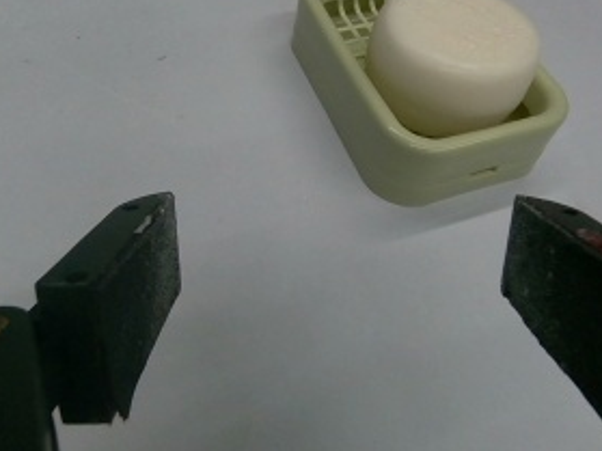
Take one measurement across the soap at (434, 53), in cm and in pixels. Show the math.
Real size: about 6.4 cm
Edges: (374, 23), (523, 98)
Size in pixels = sqrt((523 - 374)^2 + (98 - 23)^2) = 167 px
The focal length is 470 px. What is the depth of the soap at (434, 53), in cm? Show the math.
Depth = focal length * real size / size in pixels = 470 * 6.4 / 167 = 18.0 cm
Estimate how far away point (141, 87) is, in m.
0.217
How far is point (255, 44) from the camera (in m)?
0.241
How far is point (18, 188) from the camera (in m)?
0.182
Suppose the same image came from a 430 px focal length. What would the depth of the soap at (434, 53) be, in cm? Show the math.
Depth = focal length * real size / size in pixels = 430 * 6.4 / 167 = 16.5 cm
